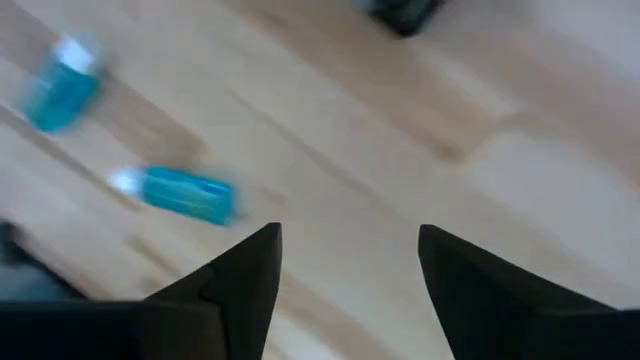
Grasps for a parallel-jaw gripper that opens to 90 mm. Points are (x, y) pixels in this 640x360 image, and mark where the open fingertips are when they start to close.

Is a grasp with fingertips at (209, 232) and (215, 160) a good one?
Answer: Yes

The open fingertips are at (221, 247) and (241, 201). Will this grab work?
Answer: No

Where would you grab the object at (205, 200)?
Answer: [[179, 217], [184, 156]]

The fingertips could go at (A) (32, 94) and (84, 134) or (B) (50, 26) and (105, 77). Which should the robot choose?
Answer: A

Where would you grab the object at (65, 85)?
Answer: [[35, 85], [86, 129]]

